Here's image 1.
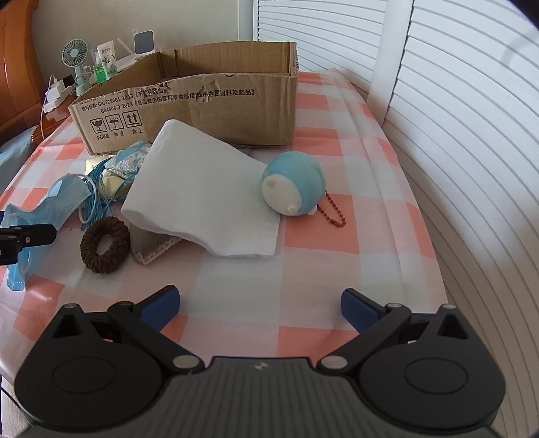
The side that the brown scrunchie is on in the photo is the left.
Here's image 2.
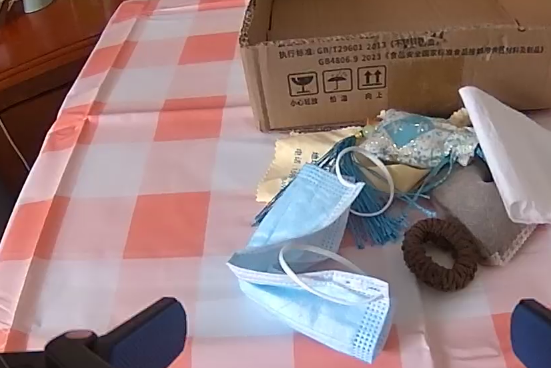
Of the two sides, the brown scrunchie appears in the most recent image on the right.
